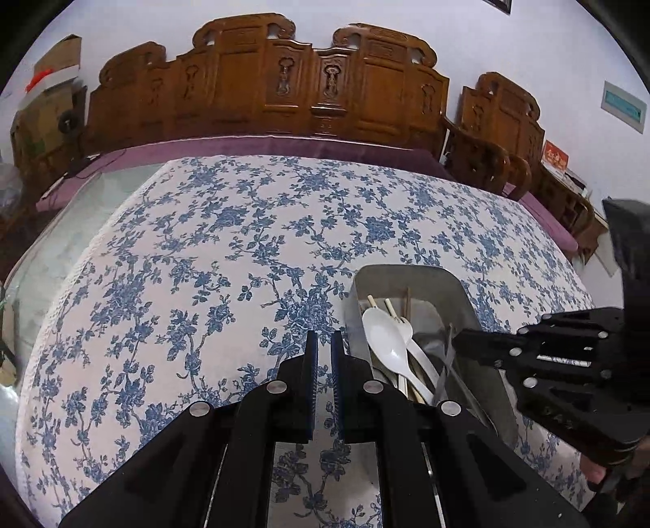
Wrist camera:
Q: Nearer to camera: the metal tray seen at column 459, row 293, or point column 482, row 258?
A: The metal tray seen at column 459, row 293
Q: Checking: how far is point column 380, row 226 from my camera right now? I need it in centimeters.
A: 38.2 cm
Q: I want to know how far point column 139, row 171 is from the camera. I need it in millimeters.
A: 467 mm
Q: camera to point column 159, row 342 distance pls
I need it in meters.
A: 0.208 m
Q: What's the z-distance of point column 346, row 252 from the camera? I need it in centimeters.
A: 33.1 cm
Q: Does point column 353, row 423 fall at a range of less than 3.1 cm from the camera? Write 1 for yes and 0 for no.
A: 0
